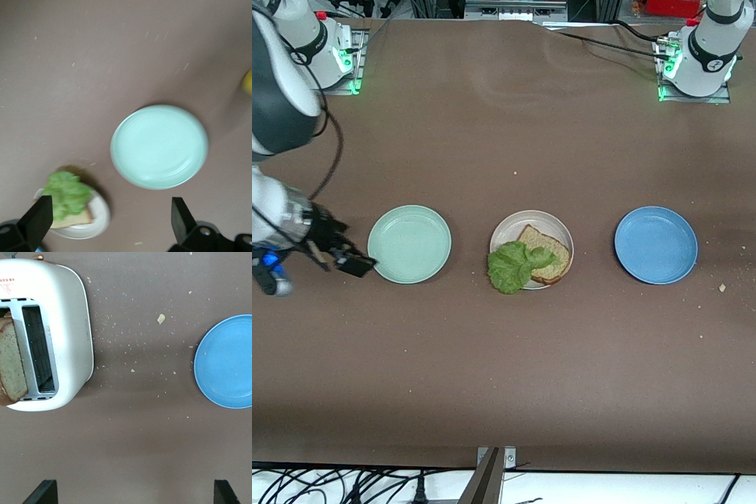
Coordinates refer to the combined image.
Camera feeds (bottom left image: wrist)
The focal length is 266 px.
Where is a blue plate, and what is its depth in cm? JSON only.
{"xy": [242, 360], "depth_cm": 55.8}
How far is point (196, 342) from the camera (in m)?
0.55
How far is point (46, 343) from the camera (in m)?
0.42
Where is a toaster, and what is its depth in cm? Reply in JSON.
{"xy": [72, 320], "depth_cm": 41.3}
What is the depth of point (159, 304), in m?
0.52
